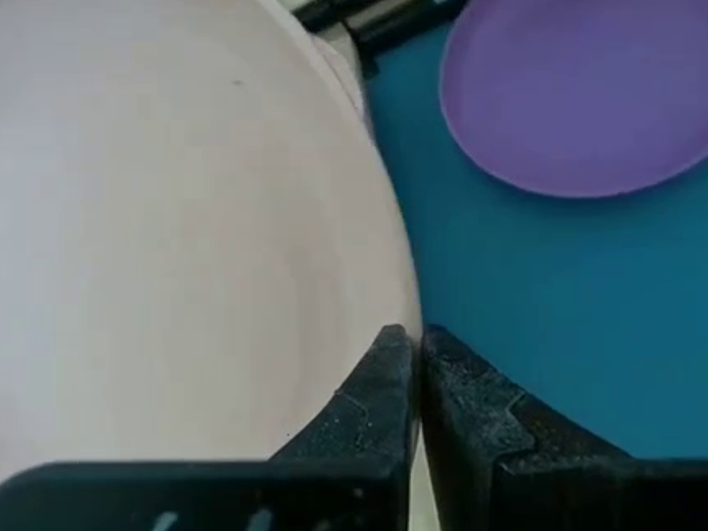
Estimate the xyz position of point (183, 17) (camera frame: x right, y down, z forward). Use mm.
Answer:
(-39, -58, 124)

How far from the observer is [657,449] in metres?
0.269

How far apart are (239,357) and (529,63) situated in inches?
12.22

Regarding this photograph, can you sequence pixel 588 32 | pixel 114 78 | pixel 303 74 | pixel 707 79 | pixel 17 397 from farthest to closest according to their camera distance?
pixel 588 32 > pixel 707 79 > pixel 17 397 > pixel 114 78 > pixel 303 74

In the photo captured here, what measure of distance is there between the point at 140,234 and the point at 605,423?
25.5 centimetres

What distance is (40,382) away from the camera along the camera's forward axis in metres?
0.167

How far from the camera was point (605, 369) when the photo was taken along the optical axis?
29.1cm

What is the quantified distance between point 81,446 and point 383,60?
35.7 cm

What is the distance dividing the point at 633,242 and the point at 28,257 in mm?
297

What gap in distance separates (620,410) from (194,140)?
0.259 meters

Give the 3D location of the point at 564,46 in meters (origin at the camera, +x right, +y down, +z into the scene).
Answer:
(0.143, -0.148, 0.354)

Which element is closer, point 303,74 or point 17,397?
point 303,74

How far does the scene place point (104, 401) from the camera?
6.41 inches

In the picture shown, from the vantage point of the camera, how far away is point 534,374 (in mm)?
306

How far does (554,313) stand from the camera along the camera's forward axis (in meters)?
0.311

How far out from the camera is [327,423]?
0.066 metres

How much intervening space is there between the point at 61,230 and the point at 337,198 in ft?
0.302

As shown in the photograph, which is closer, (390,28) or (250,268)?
(250,268)

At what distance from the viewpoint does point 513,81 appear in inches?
14.24

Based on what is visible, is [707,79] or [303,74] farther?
[707,79]

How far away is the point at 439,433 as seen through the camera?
8.4cm

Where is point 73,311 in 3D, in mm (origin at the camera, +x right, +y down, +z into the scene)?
(-85, 14, 163)

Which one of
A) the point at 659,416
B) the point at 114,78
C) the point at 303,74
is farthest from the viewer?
the point at 659,416
